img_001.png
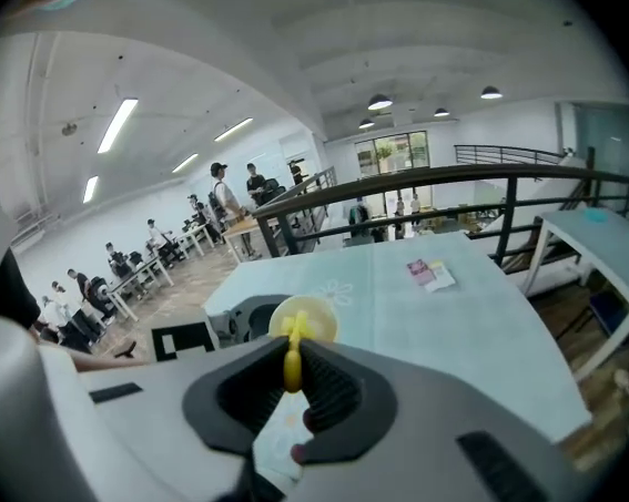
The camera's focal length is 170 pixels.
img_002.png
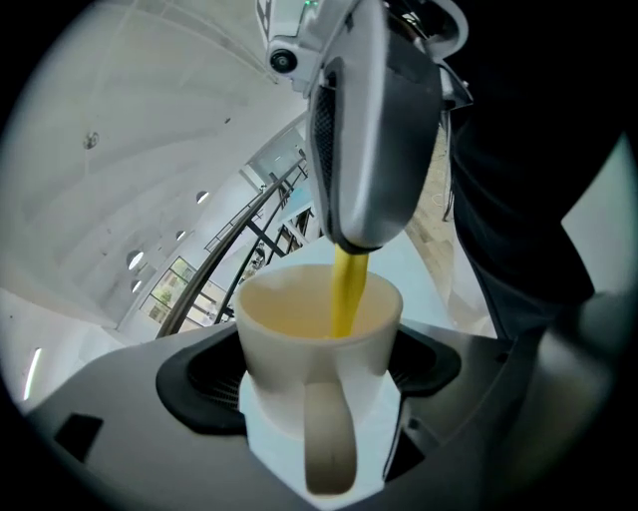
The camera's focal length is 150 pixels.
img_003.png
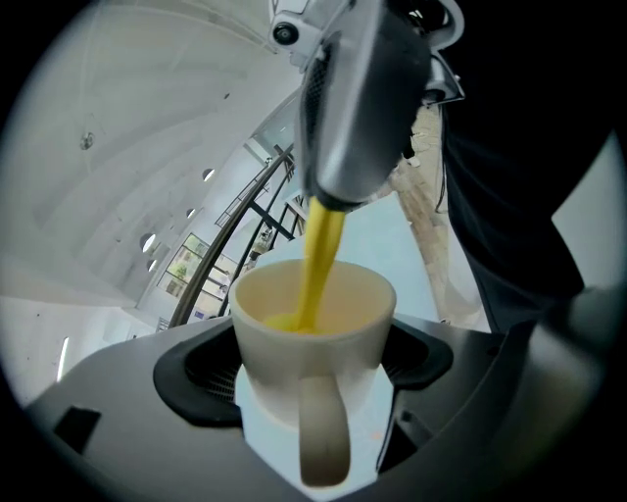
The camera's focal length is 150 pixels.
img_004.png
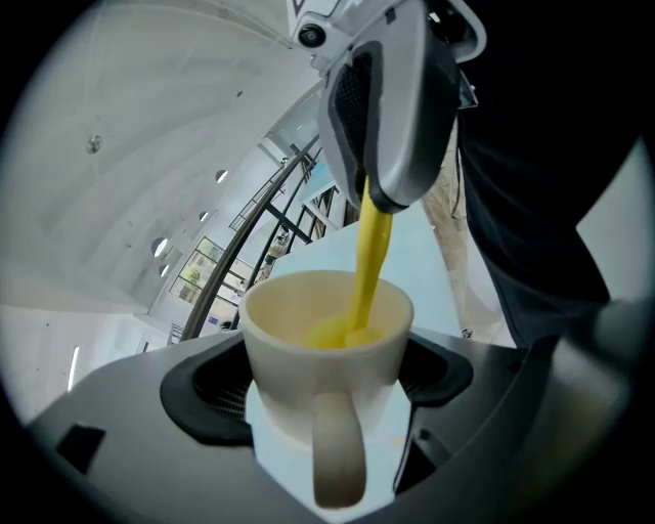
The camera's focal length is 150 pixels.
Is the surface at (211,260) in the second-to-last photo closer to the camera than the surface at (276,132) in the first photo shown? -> yes
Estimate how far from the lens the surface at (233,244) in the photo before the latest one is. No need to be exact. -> around 6.4 metres
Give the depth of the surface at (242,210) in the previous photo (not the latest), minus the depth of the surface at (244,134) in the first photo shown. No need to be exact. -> -3.1 metres
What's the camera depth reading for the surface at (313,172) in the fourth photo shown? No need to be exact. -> around 1.6 metres
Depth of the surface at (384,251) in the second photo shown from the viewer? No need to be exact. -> around 0.4 metres
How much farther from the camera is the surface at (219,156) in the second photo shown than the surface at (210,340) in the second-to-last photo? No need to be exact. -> 4.1 metres
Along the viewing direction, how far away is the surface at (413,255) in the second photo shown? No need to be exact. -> around 0.3 metres
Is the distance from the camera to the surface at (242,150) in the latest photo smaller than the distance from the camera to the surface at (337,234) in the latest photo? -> no
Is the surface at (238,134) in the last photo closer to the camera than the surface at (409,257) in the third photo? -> no
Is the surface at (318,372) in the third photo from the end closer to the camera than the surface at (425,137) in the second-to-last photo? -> yes
